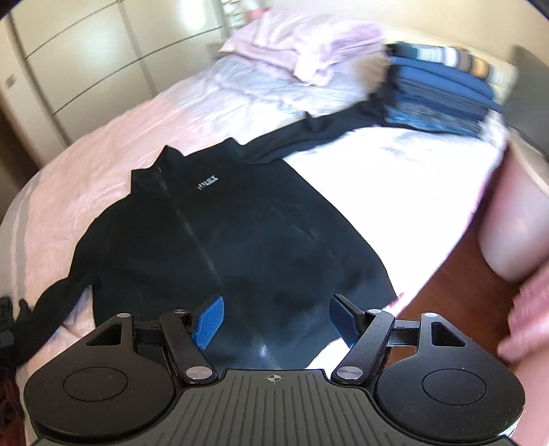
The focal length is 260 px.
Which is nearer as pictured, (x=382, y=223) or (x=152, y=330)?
(x=152, y=330)

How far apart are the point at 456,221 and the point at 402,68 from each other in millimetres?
392

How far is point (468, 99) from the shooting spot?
0.481m

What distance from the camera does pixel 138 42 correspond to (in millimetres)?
1381

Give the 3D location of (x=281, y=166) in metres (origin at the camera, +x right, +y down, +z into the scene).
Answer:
(0.008, -0.155, 0.540)

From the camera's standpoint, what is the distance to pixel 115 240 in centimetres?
49.9

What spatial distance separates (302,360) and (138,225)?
0.443m

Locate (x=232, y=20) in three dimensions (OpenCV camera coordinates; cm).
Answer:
(-40.6, -194.1, 163.4)

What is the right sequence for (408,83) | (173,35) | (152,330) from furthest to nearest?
(173,35)
(408,83)
(152,330)

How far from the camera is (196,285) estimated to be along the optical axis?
0.392m

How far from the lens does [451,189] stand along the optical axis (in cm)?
46.3

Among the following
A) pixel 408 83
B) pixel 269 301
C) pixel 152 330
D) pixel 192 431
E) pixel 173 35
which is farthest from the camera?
pixel 173 35

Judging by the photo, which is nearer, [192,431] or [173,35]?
[192,431]

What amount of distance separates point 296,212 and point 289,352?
0.783ft

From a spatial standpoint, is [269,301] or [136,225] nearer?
[269,301]

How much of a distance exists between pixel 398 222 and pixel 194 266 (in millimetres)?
370

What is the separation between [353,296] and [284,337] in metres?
0.112

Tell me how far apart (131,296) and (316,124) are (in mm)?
581

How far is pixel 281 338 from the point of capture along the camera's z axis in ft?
1.069

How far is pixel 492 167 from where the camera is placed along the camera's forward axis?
1.637ft

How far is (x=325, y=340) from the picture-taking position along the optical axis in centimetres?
33.5

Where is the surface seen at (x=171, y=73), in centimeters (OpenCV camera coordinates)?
(-91.0, -140.3, 170.8)

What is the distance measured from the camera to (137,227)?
0.512m
